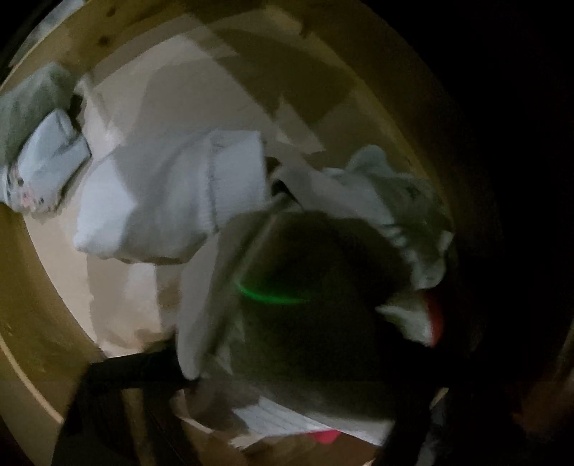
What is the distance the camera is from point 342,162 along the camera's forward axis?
0.490 ft

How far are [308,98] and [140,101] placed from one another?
0.124m

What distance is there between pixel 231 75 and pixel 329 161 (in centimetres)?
9.8

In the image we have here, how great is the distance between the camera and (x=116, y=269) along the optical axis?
0.110m

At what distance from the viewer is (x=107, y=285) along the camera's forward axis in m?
0.107

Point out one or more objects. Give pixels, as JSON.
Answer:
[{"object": "crumpled grey underwear", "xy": [323, 315]}]

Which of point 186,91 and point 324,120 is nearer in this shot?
point 186,91

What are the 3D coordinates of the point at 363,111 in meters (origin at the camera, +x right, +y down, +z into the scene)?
(0.065, -0.110, 0.151)

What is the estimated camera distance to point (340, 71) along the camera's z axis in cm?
13.5

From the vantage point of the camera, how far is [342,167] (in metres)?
0.149

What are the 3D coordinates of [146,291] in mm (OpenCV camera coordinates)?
(-87, 30, 116)

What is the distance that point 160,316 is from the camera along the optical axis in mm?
119

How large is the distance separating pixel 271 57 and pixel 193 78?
0.063m

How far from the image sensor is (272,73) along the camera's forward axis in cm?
13.1

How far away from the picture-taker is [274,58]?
0.130 metres

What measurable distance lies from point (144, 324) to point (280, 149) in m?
0.147

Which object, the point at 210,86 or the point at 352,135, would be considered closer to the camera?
the point at 210,86
